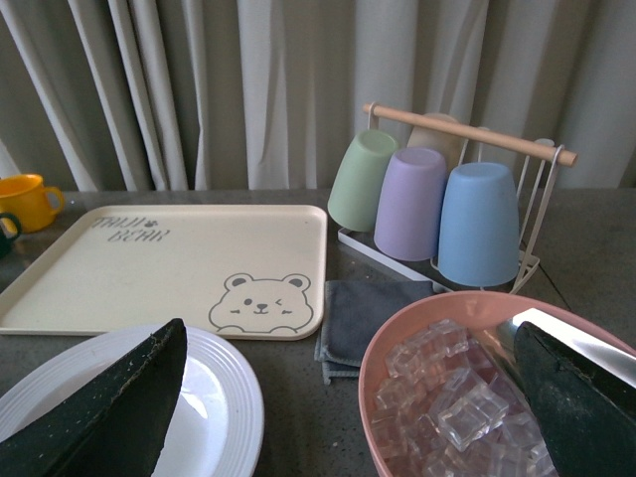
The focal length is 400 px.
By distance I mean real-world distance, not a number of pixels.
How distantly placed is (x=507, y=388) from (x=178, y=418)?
26.0 centimetres

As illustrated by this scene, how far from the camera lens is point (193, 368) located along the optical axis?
34.6cm

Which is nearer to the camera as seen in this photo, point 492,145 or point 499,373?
point 499,373

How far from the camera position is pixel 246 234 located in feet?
1.88

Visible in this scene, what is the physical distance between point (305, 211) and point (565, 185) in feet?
1.52

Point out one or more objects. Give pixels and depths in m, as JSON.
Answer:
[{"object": "cup rack", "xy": [475, 130], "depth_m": 0.416}]

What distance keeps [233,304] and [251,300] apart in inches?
0.85

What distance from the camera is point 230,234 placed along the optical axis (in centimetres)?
57.3

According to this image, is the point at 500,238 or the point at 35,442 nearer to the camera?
the point at 35,442

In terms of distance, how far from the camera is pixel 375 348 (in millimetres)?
277

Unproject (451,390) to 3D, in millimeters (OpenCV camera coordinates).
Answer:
(98, 108, 288)

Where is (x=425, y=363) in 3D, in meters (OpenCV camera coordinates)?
(0.081, 0.091, 0.298)

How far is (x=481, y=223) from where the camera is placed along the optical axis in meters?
0.36

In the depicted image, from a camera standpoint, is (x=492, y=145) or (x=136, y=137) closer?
(x=492, y=145)

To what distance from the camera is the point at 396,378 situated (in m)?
0.28

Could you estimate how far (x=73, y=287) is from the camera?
48.2 centimetres

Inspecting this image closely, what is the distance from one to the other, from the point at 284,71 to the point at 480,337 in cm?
44.8

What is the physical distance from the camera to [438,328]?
12.25 inches
